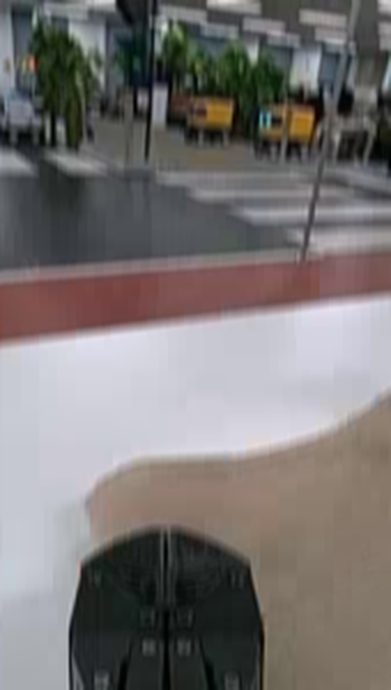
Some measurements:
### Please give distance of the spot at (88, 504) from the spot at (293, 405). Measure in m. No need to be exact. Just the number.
0.2

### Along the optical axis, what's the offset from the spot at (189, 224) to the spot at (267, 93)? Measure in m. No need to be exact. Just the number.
5.2

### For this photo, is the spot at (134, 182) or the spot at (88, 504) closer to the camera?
spot at (88, 504)

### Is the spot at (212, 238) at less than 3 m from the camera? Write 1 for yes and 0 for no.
0

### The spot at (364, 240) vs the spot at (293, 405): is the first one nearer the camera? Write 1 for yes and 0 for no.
0

